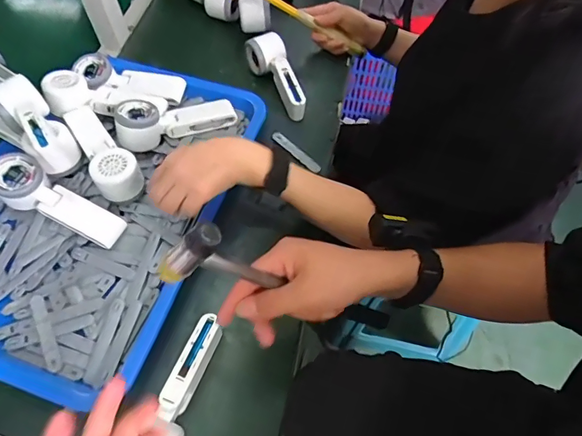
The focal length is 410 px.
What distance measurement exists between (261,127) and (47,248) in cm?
34.0

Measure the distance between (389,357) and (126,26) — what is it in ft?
2.410

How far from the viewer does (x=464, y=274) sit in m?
0.415

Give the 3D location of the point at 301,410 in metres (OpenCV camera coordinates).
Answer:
(0.010, 0.185, 0.399)

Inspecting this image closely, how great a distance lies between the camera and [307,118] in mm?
671

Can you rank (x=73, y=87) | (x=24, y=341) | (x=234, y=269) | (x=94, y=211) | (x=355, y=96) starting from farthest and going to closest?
(x=355, y=96) > (x=73, y=87) > (x=94, y=211) > (x=24, y=341) > (x=234, y=269)

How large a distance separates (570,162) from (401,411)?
1.094ft

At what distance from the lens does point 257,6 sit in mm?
739

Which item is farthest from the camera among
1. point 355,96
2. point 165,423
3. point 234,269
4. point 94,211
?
point 355,96

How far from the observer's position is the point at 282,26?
2.432 ft

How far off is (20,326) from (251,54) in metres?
0.518

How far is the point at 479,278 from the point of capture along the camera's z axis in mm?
418

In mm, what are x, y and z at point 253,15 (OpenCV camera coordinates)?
(-69, -369, 753)

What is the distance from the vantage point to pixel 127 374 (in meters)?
0.454

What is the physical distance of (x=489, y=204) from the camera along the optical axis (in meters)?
0.539

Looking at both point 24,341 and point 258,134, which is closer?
point 24,341

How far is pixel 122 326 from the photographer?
0.486m

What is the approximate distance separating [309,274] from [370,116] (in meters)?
1.321

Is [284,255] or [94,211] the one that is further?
[94,211]

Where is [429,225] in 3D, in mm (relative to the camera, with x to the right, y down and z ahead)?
(148, 8, 442)

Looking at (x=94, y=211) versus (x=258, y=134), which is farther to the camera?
(x=258, y=134)

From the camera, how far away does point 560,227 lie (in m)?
1.562

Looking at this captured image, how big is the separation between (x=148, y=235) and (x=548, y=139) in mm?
483
